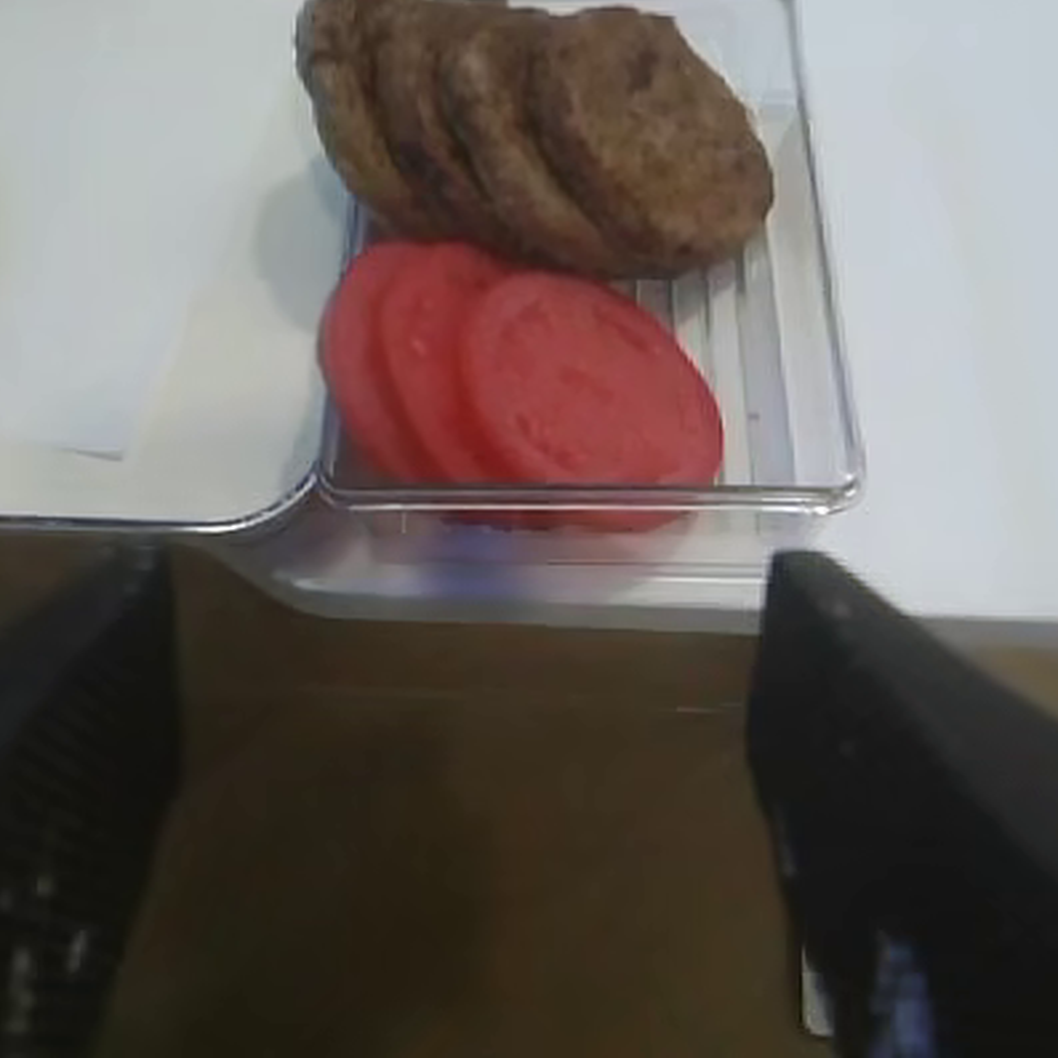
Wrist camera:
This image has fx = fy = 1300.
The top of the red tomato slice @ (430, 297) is 2in above the tabletop.
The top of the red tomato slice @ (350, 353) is 2in above the tabletop.
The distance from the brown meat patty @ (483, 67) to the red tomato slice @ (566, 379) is 4in.
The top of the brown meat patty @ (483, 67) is 3in above the tabletop.
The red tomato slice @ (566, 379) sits 14in from the camera.
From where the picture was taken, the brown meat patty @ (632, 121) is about 15in away.
